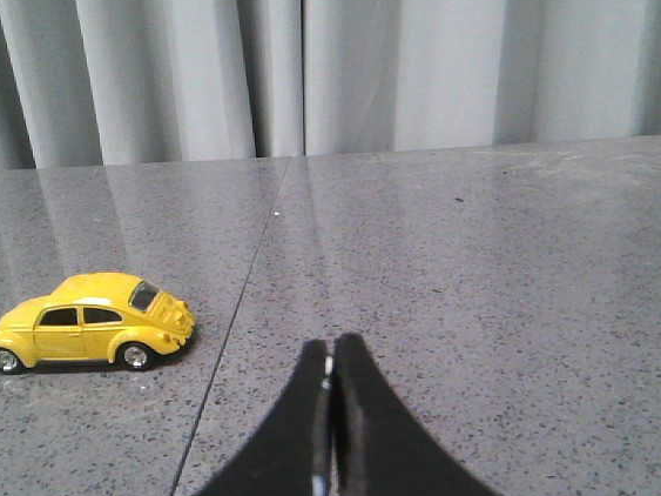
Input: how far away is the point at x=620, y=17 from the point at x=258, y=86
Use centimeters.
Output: 41.4 cm
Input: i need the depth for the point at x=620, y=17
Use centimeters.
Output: 63.6 cm
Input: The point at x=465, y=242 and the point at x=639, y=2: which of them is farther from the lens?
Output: the point at x=639, y=2
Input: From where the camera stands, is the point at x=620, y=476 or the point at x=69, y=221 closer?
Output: the point at x=620, y=476
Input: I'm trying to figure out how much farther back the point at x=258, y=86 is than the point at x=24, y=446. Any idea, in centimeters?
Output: 43.0 cm
